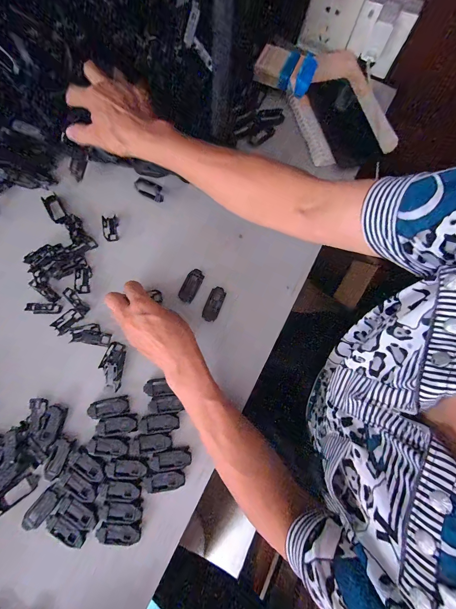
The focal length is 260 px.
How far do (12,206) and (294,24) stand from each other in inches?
22.98

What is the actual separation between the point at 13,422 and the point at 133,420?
0.149m

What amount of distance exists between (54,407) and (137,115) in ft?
1.250

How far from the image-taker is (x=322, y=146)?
0.430 meters

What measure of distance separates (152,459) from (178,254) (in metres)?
0.284

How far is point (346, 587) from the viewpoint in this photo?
20.0cm

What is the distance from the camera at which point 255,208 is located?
32.1 centimetres

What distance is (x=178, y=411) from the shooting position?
333mm

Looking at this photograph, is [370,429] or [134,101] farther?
[134,101]

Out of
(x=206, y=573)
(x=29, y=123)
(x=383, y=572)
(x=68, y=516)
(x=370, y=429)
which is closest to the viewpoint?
(x=383, y=572)

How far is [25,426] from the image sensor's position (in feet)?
1.034

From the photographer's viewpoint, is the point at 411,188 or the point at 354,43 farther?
the point at 354,43

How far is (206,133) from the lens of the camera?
17.01 inches

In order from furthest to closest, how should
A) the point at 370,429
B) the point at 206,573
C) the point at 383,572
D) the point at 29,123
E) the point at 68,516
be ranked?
the point at 206,573 > the point at 29,123 > the point at 68,516 > the point at 370,429 > the point at 383,572

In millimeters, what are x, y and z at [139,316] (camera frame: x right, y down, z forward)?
(-99, 14, 287)

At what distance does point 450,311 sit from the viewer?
195mm

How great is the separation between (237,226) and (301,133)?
0.203 meters

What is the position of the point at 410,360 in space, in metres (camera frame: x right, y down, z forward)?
(0.159, 0.049, 0.231)

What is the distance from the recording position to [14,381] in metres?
0.331

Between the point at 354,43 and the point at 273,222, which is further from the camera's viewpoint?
the point at 354,43

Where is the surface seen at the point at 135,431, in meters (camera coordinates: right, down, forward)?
(-0.117, 0.161, 0.324)

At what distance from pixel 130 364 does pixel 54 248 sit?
20.2 cm

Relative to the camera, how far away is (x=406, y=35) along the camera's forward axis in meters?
0.456
